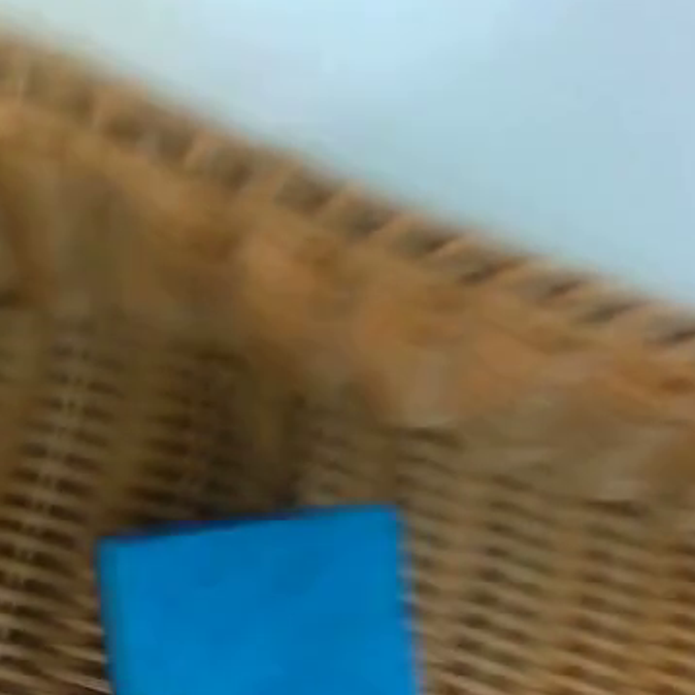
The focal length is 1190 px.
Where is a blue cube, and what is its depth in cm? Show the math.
Location: (268, 622)
Opposite edges: (114, 688), (414, 648)
Size in pixels = sqrt((414 - 114)^2 + (688 - 648)^2) = 303 px
True size ≈ 5.2 cm
Depth = focal length * true size / size in pixels = 1190 * 5.2 / 303 = 20.4 cm
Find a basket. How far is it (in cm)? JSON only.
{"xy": [22, 315], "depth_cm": 24.8}
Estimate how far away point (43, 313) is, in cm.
24.9
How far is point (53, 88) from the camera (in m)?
0.20
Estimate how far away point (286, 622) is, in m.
0.20
